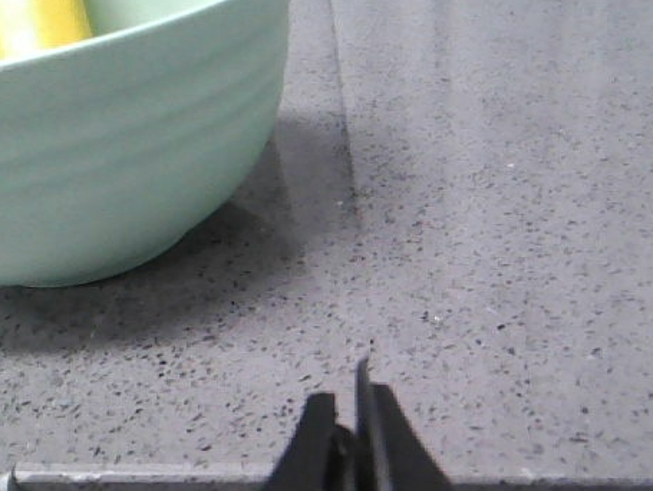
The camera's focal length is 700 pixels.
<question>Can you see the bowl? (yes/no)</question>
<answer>Yes</answer>
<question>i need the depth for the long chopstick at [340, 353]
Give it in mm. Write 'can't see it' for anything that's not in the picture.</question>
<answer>can't see it</answer>
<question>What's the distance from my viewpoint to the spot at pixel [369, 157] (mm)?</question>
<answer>Around 328 mm</answer>
